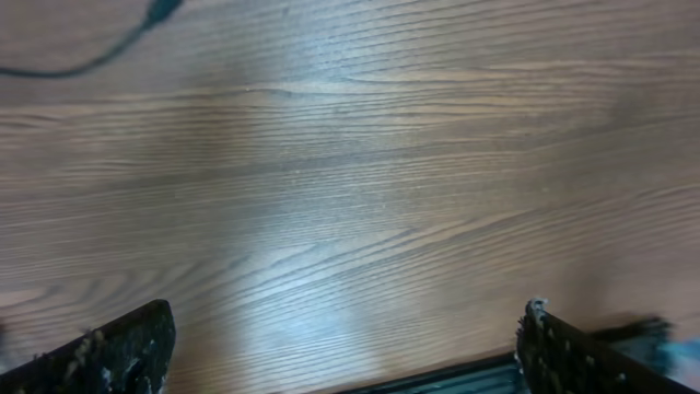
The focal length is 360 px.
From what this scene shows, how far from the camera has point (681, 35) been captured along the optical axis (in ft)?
1.28

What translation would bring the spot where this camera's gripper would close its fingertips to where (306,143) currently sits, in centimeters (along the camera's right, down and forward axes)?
(-4.2, -8.6, 24.7)

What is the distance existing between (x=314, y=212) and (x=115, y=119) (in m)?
0.20

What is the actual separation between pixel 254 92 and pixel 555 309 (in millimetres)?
464

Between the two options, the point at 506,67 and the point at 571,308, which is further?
the point at 571,308

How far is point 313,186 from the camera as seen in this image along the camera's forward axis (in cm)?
35.7

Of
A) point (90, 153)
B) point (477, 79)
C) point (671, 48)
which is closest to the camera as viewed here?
point (90, 153)

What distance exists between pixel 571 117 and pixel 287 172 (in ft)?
1.05

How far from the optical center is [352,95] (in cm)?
33.8

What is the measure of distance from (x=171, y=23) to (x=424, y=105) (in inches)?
9.35

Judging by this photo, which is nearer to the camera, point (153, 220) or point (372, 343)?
point (153, 220)

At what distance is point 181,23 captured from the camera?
0.29 meters

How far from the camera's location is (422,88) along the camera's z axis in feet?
1.15

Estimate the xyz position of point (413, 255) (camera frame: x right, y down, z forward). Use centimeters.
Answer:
(7.1, 6.6, 40.4)

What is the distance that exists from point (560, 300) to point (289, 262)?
366 mm

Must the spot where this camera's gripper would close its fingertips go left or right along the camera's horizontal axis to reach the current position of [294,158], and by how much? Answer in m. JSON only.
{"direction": "left", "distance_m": 0.054}

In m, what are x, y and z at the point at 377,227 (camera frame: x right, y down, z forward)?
(0.029, 0.032, 0.384)

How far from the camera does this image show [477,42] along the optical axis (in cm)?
34.8

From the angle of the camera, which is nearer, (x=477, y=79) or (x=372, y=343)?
(x=477, y=79)

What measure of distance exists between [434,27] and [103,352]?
352 mm

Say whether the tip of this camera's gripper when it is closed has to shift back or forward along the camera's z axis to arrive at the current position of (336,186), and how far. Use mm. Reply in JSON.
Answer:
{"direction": "forward", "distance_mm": 266}

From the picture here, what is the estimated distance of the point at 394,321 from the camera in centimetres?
42.6

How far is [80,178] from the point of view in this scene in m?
0.31

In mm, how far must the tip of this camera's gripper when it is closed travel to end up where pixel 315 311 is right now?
321

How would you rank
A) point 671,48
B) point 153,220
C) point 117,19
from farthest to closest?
point 671,48
point 153,220
point 117,19

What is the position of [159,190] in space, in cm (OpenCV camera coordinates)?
(-17.8, -0.6, 32.7)

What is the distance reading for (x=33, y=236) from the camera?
31.7 centimetres
